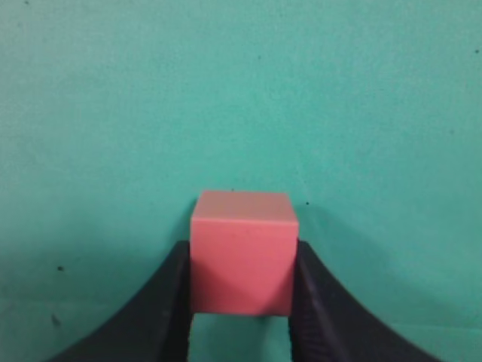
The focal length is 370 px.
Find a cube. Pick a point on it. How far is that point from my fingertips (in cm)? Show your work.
Where the fingertips would meet: pixel (239, 244), depth ≈ 12.1 cm
Cube: pixel (243, 231), depth ≈ 11.0 cm
Forward = object depth − fingertip depth = 11.0 − 12.1 = -1.1 cm
Right of the fingertips ≈ 0.1 cm
Down from the fingertips ≈ -0.6 cm
Distance = √(forward² + right² + down²) = √((-1.1)² + 0.1² + (-0.6)²) = 1.3 cm
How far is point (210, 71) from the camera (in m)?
0.138
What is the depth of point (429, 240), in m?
0.145
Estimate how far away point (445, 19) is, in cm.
13.8
